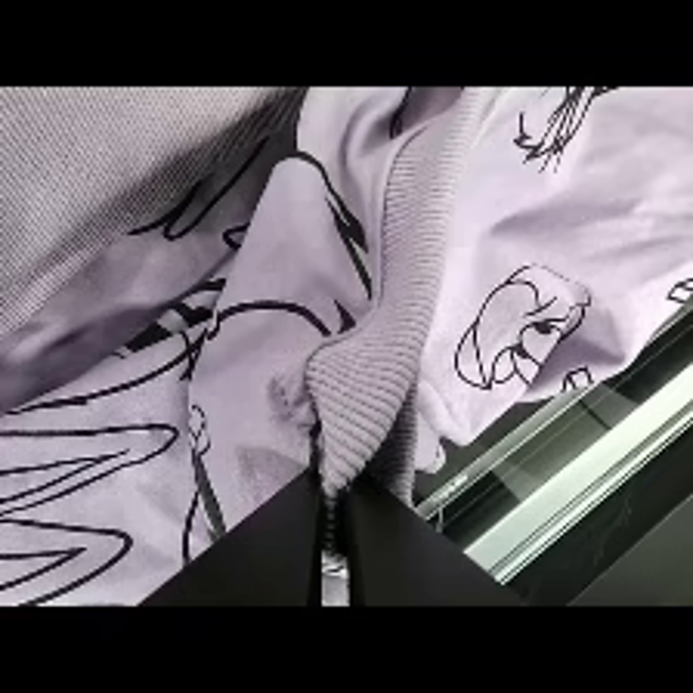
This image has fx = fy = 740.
[INFO] measured depth of the surface at column 140, row 159 (mm): 233
[INFO] the surface at column 595, row 456 ↔ the surface at column 44, row 539 distance (mm): 308
[INFO] farther one between the surface at column 29, row 505 and the surface at column 657, row 403: surface at column 657, row 403
[INFO] the surface at column 589, row 508 depth value (mm): 442
